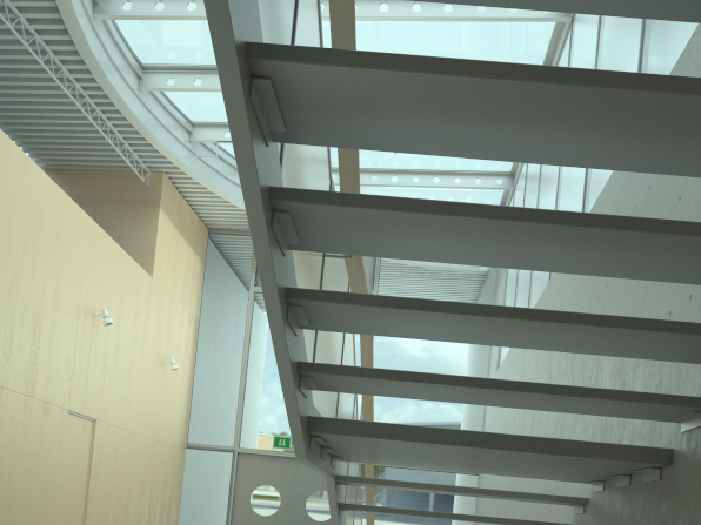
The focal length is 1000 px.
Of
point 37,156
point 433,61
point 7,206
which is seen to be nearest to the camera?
point 433,61

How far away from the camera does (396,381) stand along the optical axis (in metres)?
3.63

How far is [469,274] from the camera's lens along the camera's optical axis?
1639cm

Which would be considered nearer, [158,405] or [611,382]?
[611,382]

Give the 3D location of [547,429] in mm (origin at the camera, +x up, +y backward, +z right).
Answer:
(-1331, -7953, 1591)

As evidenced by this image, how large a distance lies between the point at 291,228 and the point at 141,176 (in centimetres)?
1125

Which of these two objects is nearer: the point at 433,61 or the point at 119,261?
the point at 433,61

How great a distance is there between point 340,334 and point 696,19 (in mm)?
3596

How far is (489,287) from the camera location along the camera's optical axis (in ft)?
53.5

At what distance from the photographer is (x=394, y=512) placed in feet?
20.5

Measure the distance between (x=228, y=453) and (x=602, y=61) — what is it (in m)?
10.0

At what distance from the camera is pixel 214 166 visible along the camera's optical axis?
14251 mm

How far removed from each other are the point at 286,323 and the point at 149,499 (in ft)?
36.9

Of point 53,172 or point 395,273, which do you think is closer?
point 53,172

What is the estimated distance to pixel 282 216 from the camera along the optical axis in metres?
2.91

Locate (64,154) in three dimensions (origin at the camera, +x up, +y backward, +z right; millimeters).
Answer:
(1302, -13479, -3642)

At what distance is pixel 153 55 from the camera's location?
1161 centimetres

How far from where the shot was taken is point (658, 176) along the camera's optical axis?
5.05m

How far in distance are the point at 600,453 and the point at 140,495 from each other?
10325 millimetres

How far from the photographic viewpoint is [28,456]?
9.42m

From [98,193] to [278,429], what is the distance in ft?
15.0

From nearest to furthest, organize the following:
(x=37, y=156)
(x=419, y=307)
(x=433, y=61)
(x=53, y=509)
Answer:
(x=433, y=61)
(x=419, y=307)
(x=53, y=509)
(x=37, y=156)

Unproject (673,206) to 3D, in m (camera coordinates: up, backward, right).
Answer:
(0.24, -4.63, 1.45)
